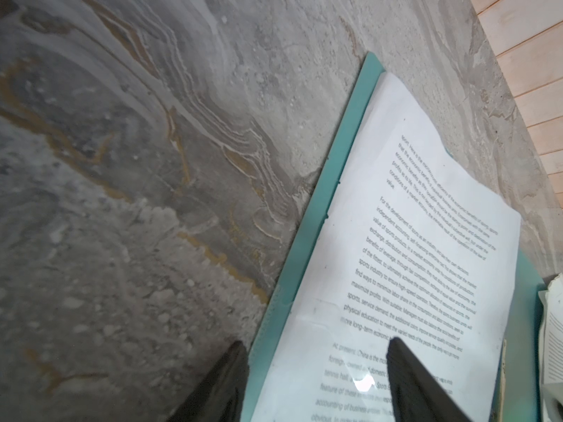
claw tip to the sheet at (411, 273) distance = 100 mm
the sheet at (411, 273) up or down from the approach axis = down
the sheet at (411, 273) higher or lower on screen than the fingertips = higher
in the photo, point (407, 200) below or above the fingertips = above
